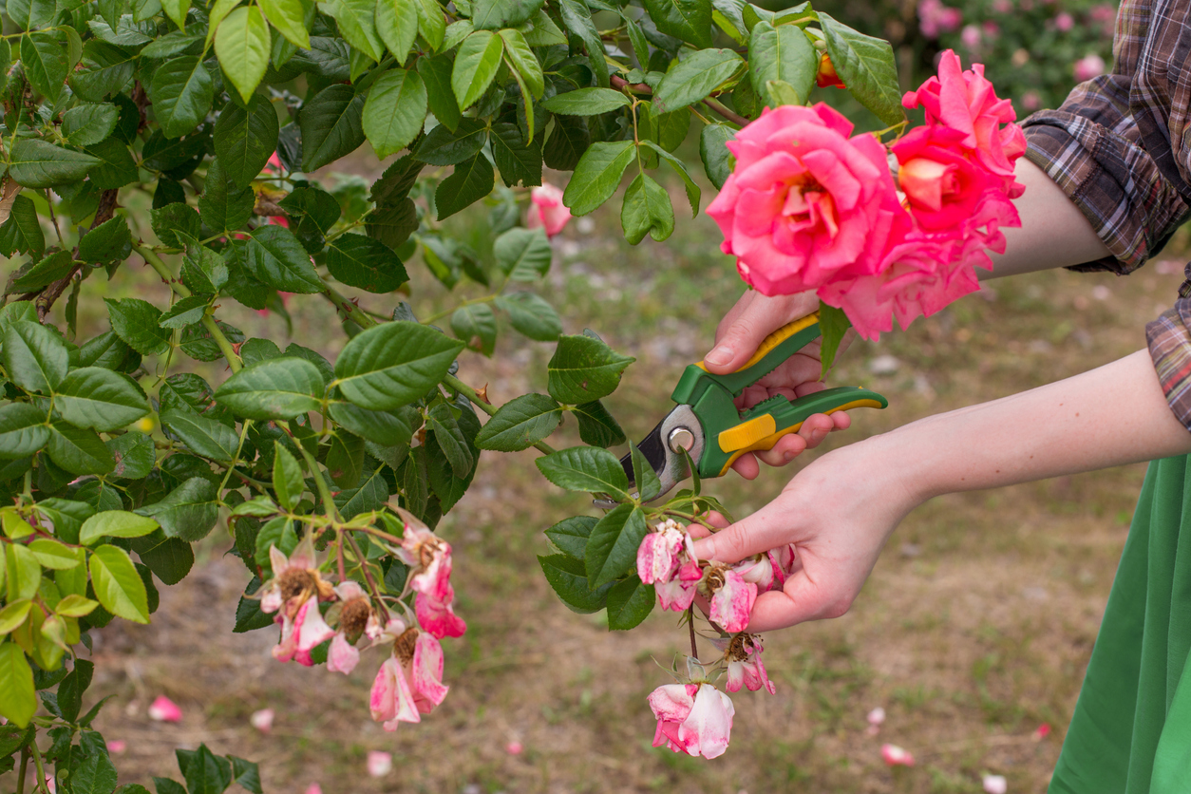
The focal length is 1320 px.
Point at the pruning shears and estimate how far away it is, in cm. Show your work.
Pixel: (732, 426)
Edges: (625, 466), (863, 388)
Size in the image = √((863 - 625)² + (466 - 388)²) = 250 px
Physical size ≈ 18.3 cm
Depth = focal length × physical size / size in the image = 1320 × 18.3 / 250 = 96.6 cm
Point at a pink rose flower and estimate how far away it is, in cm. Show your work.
Pixel: (805, 200)
Edges: (779, 293), (829, 107)
Size in the image = √((829 - 779)² + (293 - 107)²) = 193 px
Physical size ≈ 10.0 cm
Depth = focal length × physical size / size in the image = 1320 × 10.0 / 193 = 68.4 cm
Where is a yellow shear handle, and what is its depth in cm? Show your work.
Pixel: (769, 432)
Edges: (720, 447), (876, 400)
Size in the image = √((876 - 720)² + (447 - 400)²) = 163 px
Physical size ≈ 12.0 cm
Depth = focal length × physical size / size in the image = 1320 × 12.0 / 163 = 97.2 cm
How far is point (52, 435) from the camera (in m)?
0.752
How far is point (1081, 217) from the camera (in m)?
1.034
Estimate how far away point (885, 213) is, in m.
0.685
